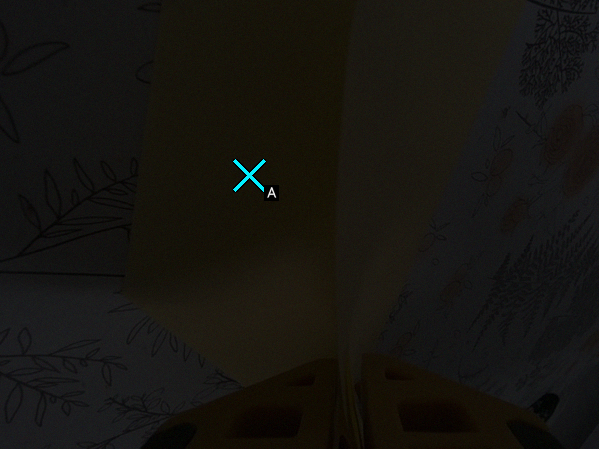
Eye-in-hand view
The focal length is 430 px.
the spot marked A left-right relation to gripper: Left.
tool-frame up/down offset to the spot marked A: 3.9 centimeters up.
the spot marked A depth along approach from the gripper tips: 2.1 centimeters.
